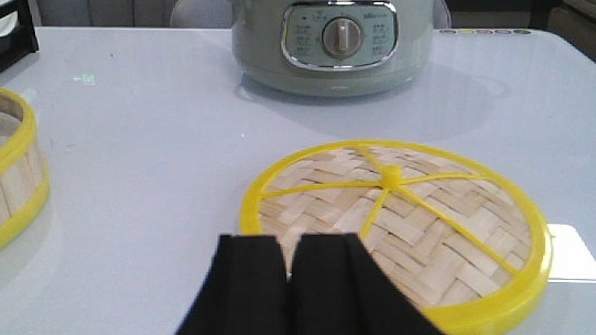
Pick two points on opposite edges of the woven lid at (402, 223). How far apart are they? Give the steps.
Actual size ≈ 21.7 cm
Edges: (272, 166), (543, 286)
Size in the image = √((543 − 272)² + (286 − 166)²) = 296 px
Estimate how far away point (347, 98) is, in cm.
63.3
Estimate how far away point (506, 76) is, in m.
0.693
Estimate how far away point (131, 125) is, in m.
0.575
